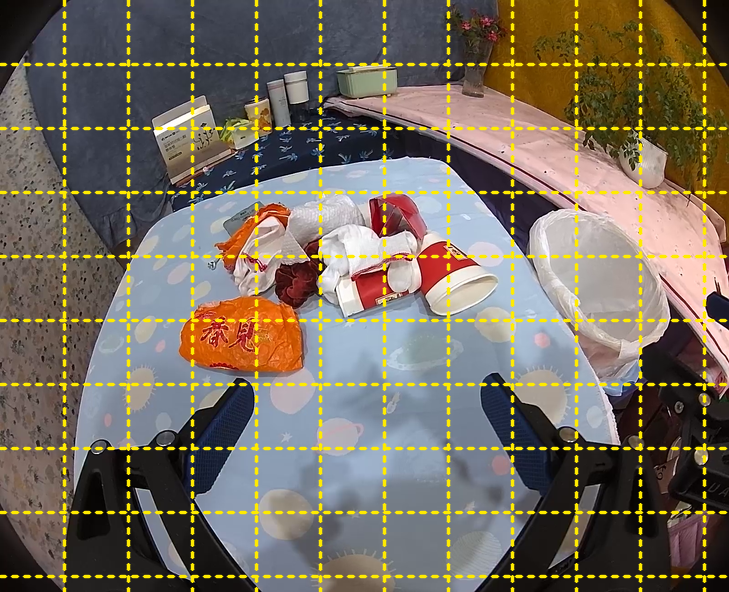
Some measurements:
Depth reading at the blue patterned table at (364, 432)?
Looks like 0.219m.
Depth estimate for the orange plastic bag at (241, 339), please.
0.256m.
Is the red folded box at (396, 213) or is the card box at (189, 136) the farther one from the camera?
The card box is the farther one.
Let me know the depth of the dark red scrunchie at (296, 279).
0.284m.
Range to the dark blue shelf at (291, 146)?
The dark blue shelf at (291, 146) sits about 0.721m away.
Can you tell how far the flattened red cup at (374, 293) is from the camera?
Estimated at 0.278m.
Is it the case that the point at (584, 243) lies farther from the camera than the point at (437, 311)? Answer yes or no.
yes
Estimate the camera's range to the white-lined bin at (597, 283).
Somewhere near 0.392m.
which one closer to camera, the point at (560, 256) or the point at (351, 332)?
It looks like the point at (351, 332) is nearer.
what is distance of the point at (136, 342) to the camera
The point at (136, 342) sits about 0.294m away.
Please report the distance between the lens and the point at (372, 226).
It's about 0.302m away.
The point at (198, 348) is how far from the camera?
About 0.256m from the camera.
